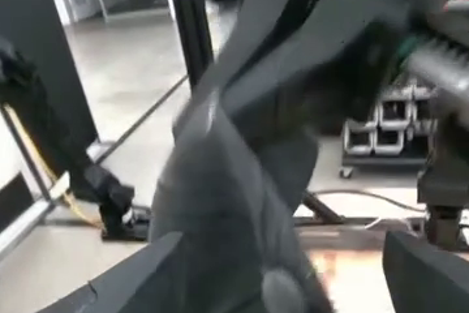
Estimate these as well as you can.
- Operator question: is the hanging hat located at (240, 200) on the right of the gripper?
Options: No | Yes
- No
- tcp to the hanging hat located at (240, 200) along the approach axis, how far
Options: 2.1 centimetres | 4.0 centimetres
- 2.1 centimetres
